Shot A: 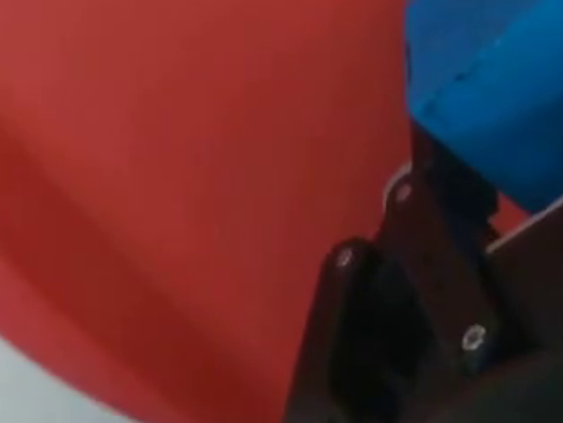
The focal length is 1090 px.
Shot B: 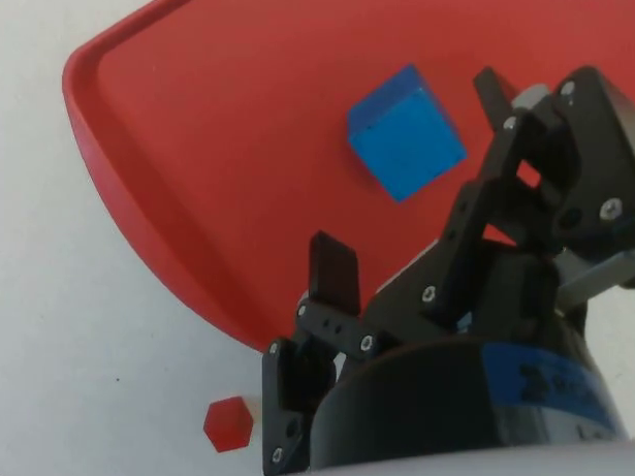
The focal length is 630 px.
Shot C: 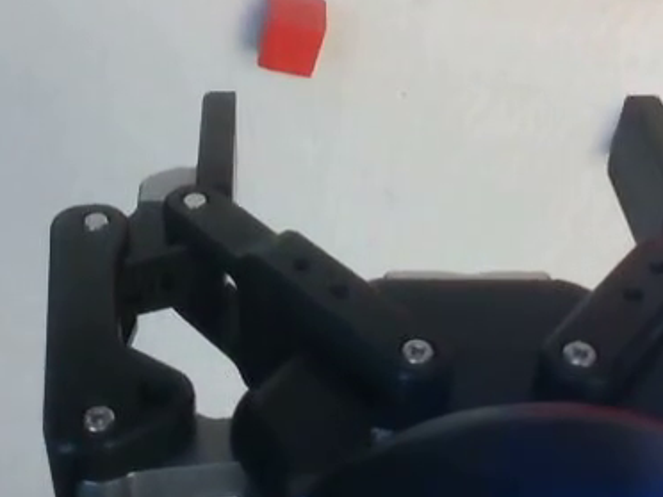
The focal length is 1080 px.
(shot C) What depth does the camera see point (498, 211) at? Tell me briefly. 642 mm, roughly.
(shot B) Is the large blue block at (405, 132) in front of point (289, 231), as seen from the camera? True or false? True.
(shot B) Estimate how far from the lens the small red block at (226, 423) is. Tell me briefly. Estimated at 506 mm.
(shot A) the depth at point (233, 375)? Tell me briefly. Roughly 378 mm.
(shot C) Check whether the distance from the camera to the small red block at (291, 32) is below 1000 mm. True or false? True.
